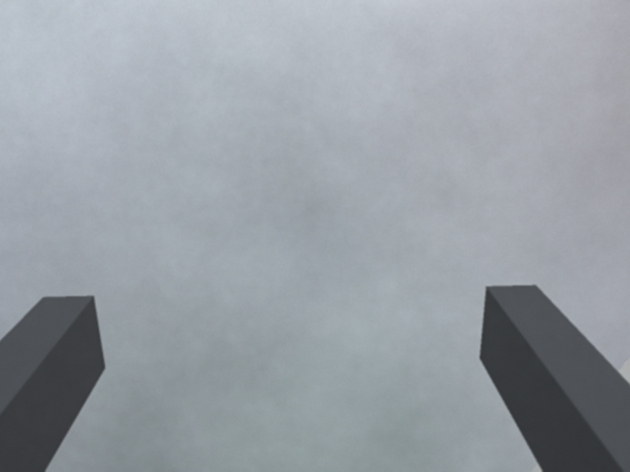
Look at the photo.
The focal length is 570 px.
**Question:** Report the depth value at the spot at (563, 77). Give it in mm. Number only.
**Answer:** 224

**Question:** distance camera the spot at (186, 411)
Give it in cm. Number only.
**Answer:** 27.5

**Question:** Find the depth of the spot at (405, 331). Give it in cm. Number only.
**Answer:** 26.3

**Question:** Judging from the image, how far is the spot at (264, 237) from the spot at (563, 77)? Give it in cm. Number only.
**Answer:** 13.6

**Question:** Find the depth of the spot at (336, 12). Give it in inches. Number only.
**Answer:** 8.4

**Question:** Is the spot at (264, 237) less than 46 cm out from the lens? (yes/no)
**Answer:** Yes

